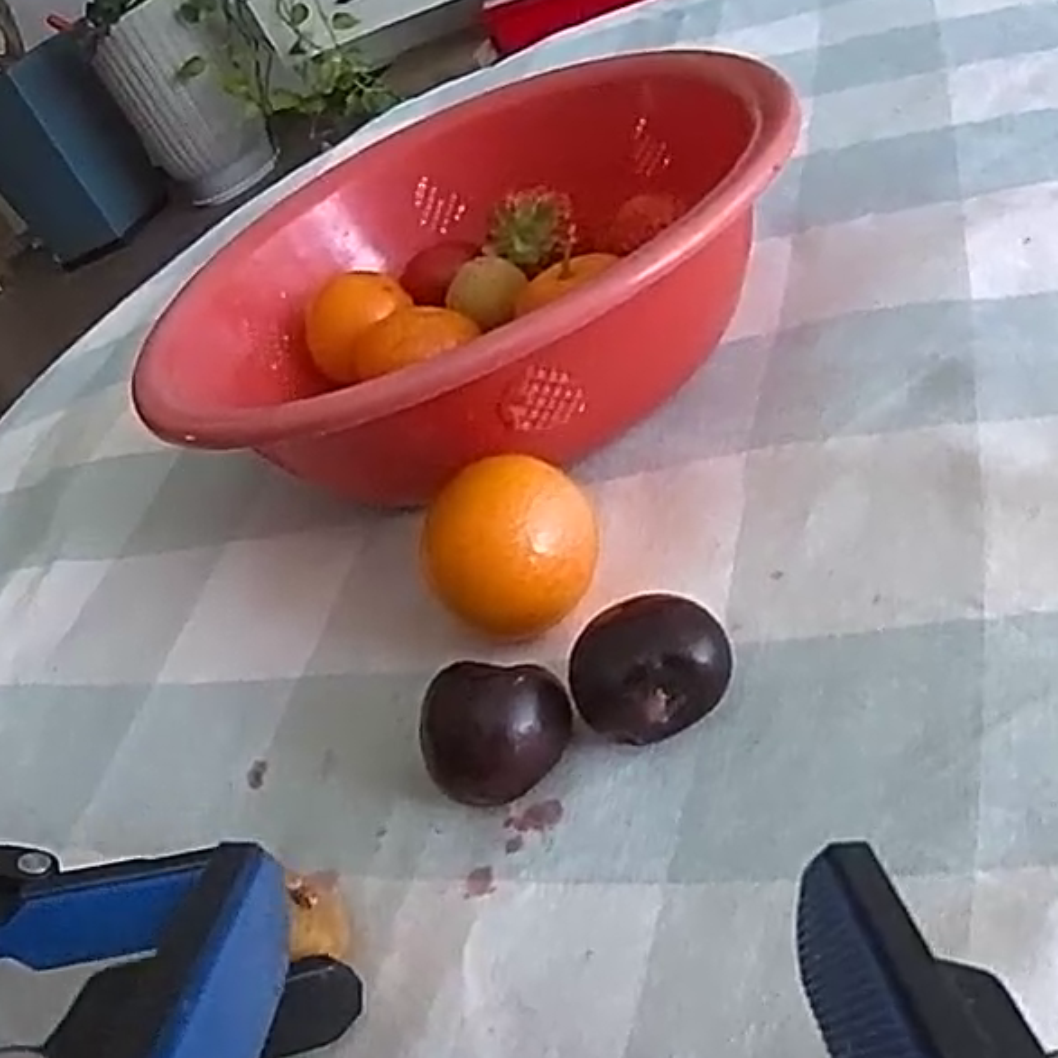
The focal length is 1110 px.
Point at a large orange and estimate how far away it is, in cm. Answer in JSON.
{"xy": [506, 540], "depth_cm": 22.6}
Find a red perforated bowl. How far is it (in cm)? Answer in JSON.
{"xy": [696, 125], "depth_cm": 30.9}
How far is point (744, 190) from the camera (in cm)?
22.5
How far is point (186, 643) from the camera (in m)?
0.300
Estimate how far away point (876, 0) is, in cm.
43.5
